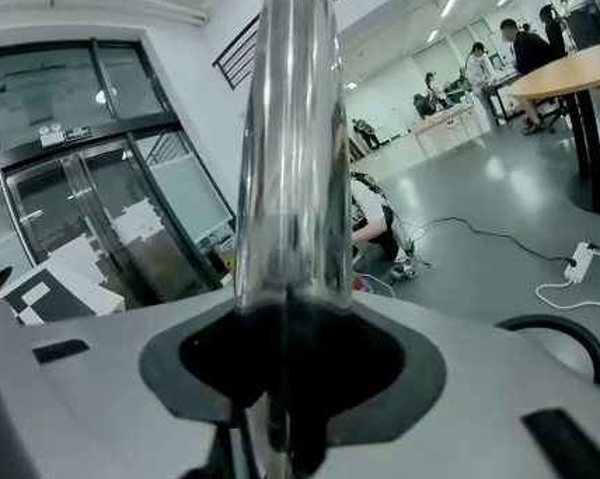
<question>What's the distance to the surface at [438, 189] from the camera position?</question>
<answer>2050mm</answer>
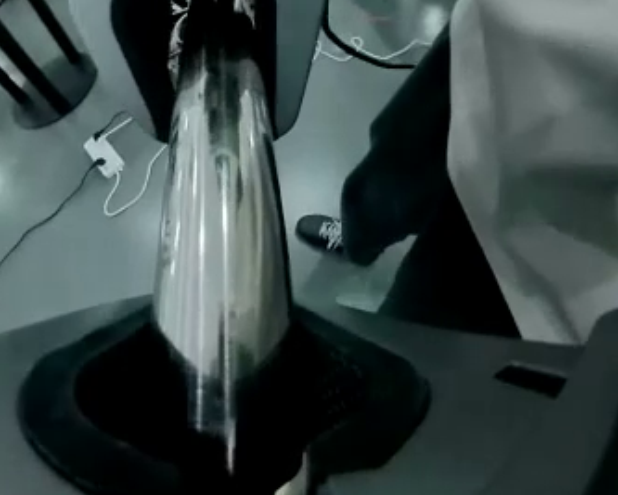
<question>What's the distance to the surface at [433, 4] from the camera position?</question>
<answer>1392mm</answer>
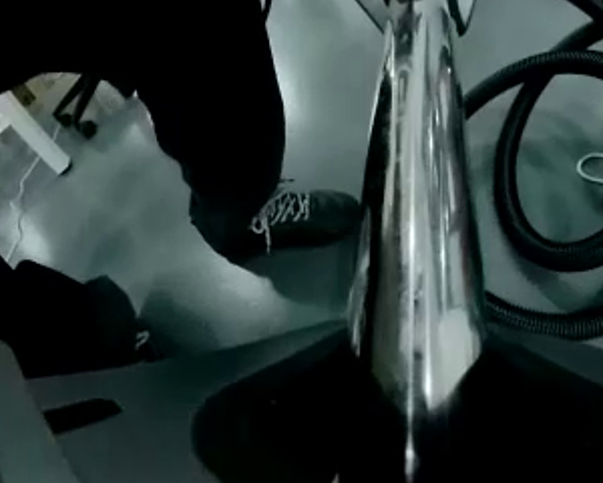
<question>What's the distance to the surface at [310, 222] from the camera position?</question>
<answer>492mm</answer>
